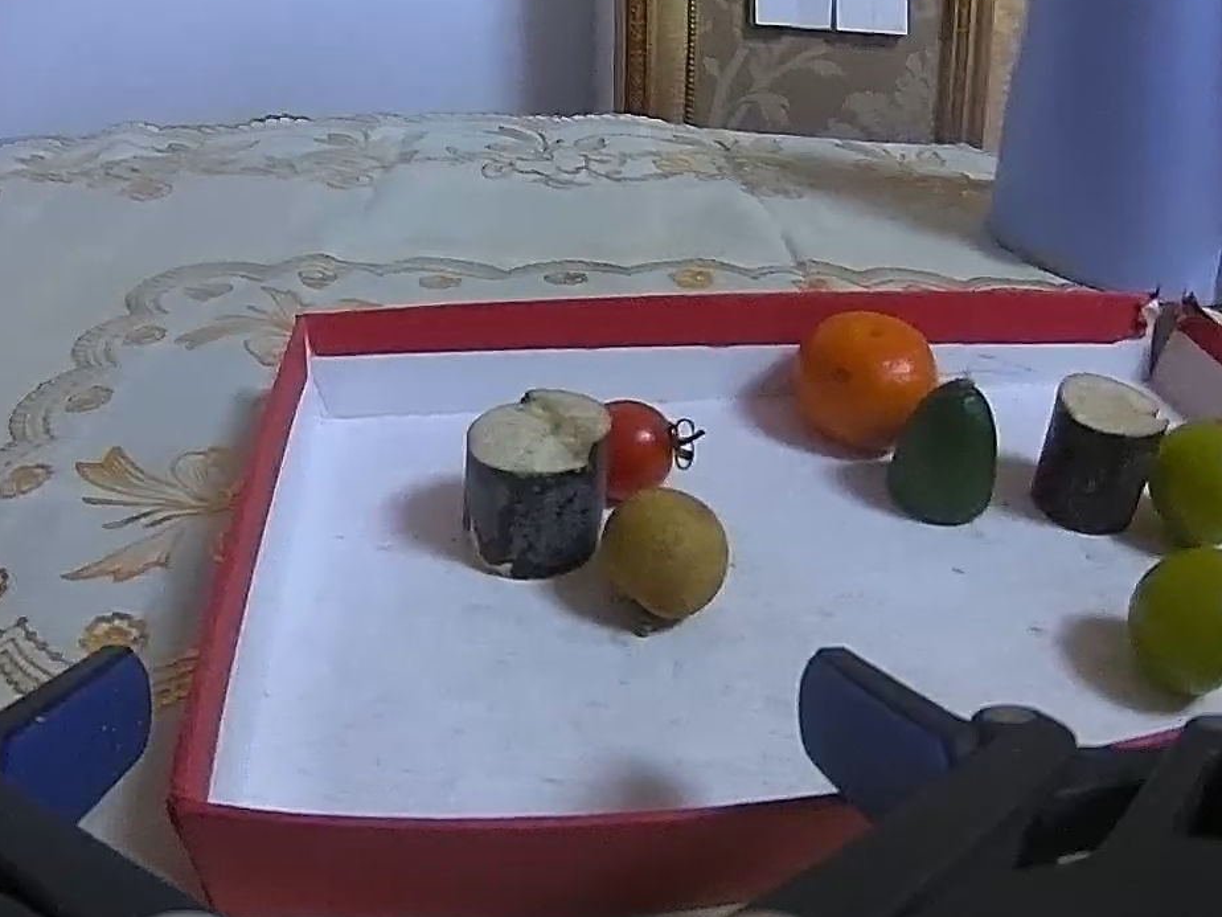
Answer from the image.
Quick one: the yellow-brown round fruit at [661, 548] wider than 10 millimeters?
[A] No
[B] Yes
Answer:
[B]
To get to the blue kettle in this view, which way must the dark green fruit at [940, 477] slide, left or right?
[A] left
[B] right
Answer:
[B]
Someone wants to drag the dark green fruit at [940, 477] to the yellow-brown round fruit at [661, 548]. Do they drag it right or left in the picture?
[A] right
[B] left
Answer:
[B]
